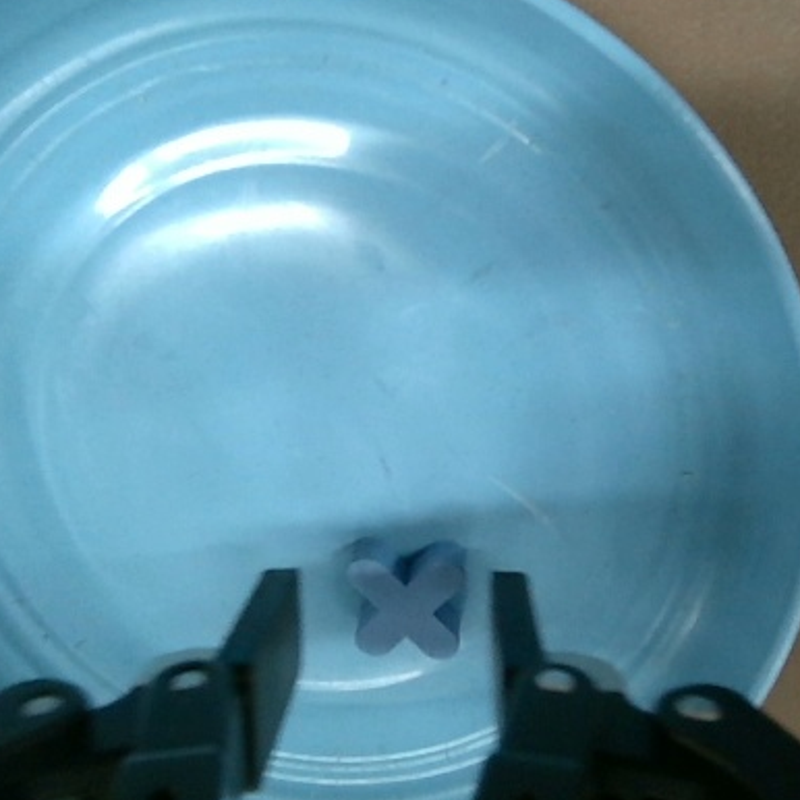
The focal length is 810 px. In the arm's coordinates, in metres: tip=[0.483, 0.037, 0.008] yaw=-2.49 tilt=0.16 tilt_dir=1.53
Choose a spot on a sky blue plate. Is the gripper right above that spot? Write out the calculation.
Sky blue plate: pixel (253, 239)
Where the gripper would land: (395, 633)
Gap right in the picture ≈ -0.026 m
Gap up in the picture ≈ 0.083 m
Picture right, in the arm's axes = (cos(yaw), sin(yaw)) = (cos(-2.49), sin(-2.49)) = (-0.795, -0.606)
Picture up, in the arm's axes = (-sin(yaw), cos(yaw)) = (0.606, -0.795)
Move = gap right × picture right + gap up × picture up = -0.026 × (-0.795, -0.606) + 0.083 × (0.606, -0.795) = (0.071, -0.050) m
New position = tip + move = (0.483, 0.037) + (0.071, -0.050) = (0.554, -0.013) m
Distance to move = √(0.071² + (-0.050)²) = 0.087 m
Lined up (within 0.02 m)? 0.087 ≥ 0.02, so no
